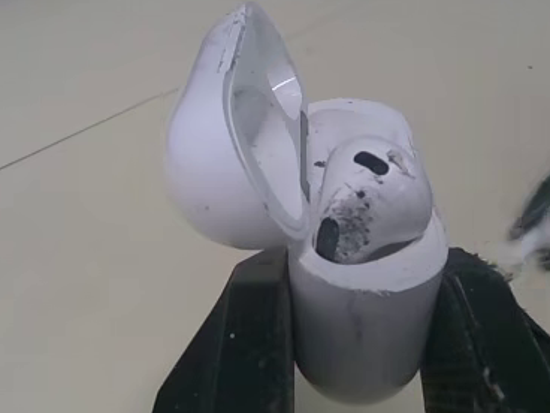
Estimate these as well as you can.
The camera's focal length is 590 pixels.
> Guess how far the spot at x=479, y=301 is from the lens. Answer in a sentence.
The range from the camera to the spot at x=479, y=301 is 68 millimeters.
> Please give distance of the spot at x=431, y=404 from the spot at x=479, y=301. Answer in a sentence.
The vector from the spot at x=431, y=404 to the spot at x=479, y=301 has a length of 18 millimeters.
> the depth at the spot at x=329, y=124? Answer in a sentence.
From the viewpoint of this photo, the spot at x=329, y=124 is 86 millimeters away.
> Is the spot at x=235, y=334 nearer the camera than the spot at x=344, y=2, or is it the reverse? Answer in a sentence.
Depth-wise, of the spot at x=235, y=334 and the spot at x=344, y=2, the nearer is the spot at x=235, y=334.
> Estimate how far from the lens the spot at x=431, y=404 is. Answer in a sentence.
The spot at x=431, y=404 lies at roughly 77 millimeters from the camera.
